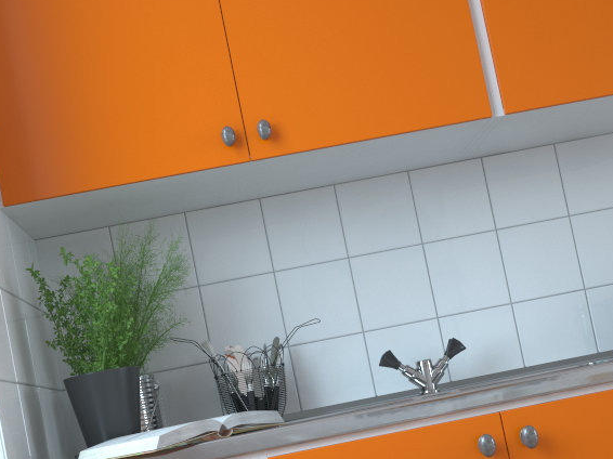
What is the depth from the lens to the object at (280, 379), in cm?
222.9
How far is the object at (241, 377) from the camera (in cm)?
225.5
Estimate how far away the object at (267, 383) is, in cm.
223.2
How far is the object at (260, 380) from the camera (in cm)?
224.6
